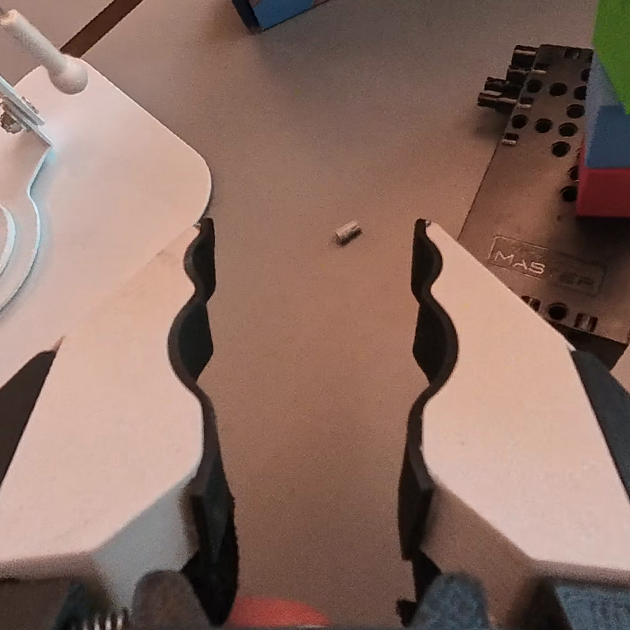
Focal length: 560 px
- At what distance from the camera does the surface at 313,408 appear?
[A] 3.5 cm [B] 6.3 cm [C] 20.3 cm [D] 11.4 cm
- C
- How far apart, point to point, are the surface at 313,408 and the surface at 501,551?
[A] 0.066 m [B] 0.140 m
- B
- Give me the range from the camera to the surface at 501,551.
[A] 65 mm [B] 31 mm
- A
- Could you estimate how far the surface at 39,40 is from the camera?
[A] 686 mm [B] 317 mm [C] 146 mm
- C
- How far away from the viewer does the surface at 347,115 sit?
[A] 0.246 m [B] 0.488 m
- A
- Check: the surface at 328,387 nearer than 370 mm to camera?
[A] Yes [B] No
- A
